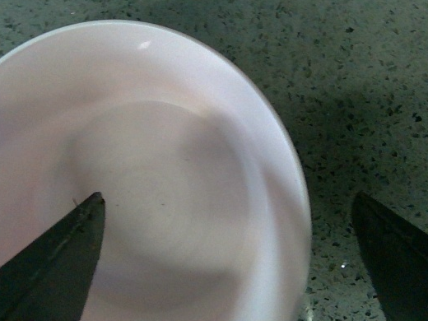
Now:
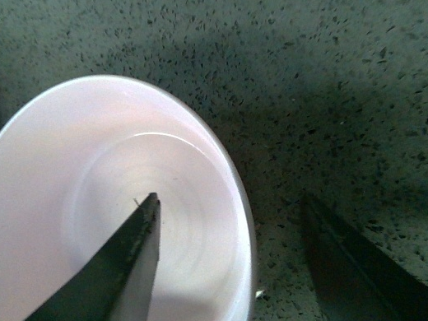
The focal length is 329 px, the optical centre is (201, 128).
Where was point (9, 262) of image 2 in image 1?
out of view
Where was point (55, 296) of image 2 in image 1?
on the gripper
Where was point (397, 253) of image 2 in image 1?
on the gripper
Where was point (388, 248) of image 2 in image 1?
on the gripper
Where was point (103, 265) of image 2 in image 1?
on the gripper
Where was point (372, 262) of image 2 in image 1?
on the gripper
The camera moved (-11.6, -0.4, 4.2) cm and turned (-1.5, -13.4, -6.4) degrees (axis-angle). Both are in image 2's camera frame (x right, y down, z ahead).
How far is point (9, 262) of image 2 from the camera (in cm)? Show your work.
Match in image 1: out of view, so can't triangulate
Estimated depth ≈ 14.2 cm
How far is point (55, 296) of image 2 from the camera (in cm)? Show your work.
Match in image 1: it moves with the camera, so can't triangulate
Estimated depth ≈ 6.0 cm
